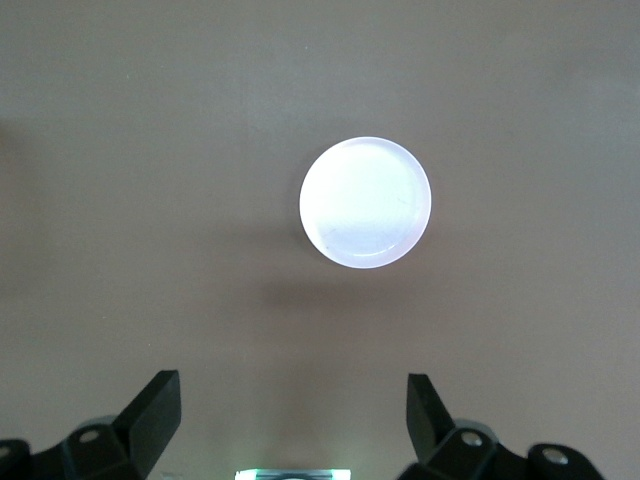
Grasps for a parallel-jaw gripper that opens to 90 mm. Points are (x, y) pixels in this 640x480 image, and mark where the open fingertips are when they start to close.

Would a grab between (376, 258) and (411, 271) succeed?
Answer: No

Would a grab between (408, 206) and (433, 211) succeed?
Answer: Yes

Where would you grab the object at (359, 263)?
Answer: [[400, 211], [434, 227]]

